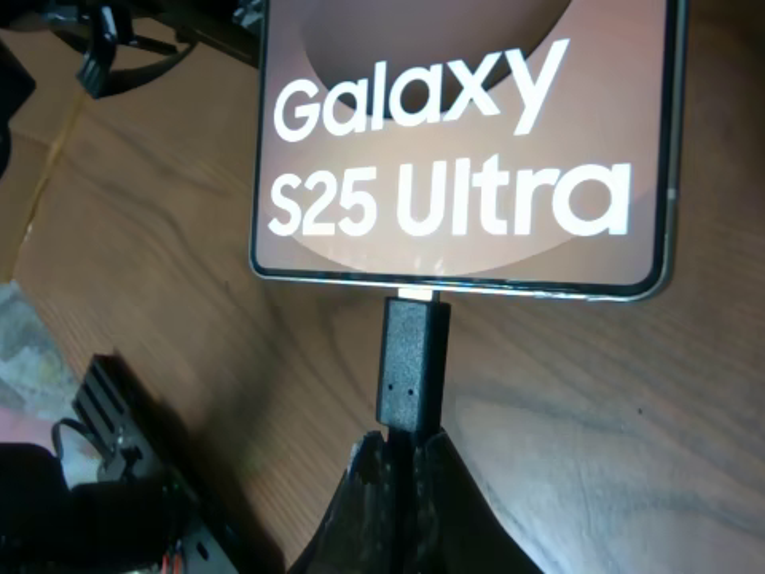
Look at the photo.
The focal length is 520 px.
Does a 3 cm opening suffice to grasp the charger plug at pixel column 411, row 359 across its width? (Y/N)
Y
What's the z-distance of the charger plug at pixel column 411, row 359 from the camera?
9.0 cm
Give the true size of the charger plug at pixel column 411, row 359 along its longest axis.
2.3 cm
